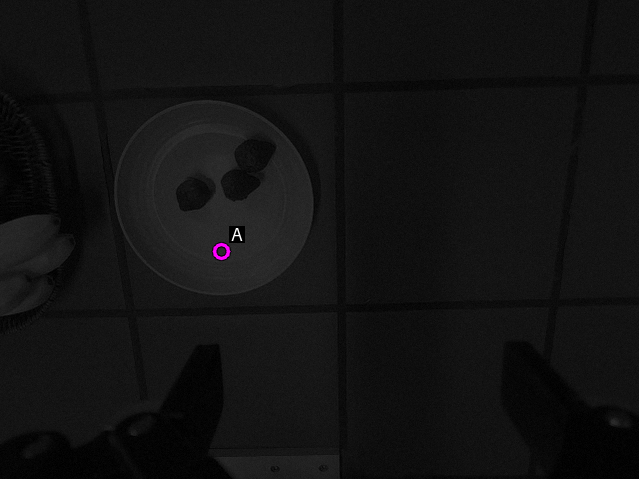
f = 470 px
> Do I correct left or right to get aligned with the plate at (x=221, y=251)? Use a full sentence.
The lateral correction needed for the plate at (x=221, y=251) is to the left.
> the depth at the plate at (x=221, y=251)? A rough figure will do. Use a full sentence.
The picture puts the plate at (x=221, y=251) at a depth of 50 cm.
